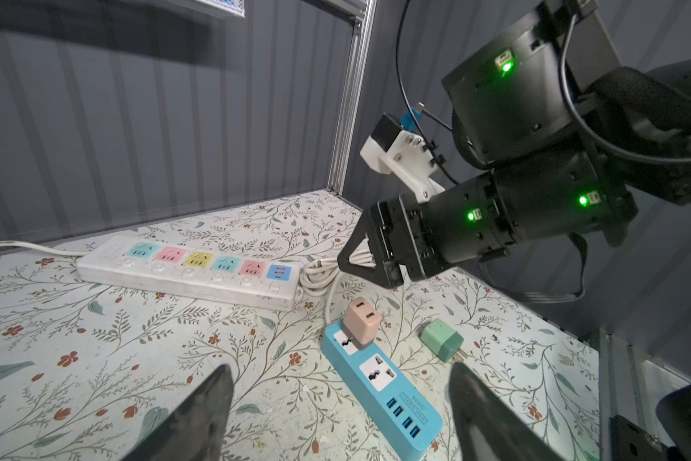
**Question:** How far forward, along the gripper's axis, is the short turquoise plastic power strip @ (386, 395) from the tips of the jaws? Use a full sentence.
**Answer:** The axial distance from the jaws to the short turquoise plastic power strip @ (386, 395) is 11.7 cm.

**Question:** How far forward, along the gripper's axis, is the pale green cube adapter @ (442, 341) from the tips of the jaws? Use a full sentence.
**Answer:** The axial distance from the jaws to the pale green cube adapter @ (442, 341) is 19.9 cm.

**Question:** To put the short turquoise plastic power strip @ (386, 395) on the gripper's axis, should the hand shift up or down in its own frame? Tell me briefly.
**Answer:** It's down.

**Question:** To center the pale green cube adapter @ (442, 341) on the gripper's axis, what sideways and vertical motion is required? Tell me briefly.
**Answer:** Move 14.7 cm right and 20.7 cm down.

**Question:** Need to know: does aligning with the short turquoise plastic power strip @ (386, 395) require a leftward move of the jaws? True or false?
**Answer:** false

